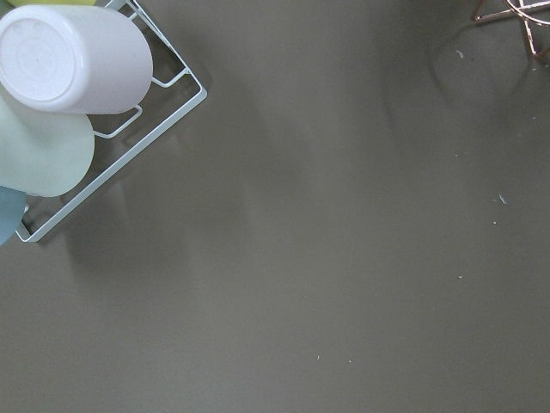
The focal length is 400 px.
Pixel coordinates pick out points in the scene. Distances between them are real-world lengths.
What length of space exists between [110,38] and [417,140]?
9.85 inches

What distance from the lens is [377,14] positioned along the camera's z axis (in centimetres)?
35.6

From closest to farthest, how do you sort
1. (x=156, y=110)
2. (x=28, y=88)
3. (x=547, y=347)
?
(x=28, y=88)
(x=547, y=347)
(x=156, y=110)

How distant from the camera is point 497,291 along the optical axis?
1.080 ft

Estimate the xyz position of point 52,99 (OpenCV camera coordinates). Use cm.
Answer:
(-12.8, -6.3, 23.0)

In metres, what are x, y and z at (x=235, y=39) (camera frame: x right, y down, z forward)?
(-0.038, -0.159, 0.375)

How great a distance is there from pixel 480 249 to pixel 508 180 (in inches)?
2.46

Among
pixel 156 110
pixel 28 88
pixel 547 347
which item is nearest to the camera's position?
pixel 28 88

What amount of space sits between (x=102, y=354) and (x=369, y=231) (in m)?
0.277

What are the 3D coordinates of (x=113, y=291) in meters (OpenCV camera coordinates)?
(-0.155, 0.080, 0.383)

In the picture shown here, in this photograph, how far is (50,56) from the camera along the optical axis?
8.75 inches

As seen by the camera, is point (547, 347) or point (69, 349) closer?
point (547, 347)

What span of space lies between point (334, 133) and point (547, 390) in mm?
274

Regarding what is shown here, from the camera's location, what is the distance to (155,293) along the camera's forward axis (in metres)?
0.377

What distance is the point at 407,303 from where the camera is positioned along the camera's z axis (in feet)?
1.116

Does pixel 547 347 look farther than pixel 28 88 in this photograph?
Yes

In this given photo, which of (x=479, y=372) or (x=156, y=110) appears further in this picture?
(x=156, y=110)

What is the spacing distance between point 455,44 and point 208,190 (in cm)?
25.4

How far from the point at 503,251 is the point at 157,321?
311 millimetres

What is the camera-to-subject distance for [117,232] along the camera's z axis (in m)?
0.386

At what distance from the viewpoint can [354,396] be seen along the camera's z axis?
13.52 inches

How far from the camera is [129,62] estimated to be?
26.3 cm

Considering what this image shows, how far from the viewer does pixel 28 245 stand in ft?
1.313
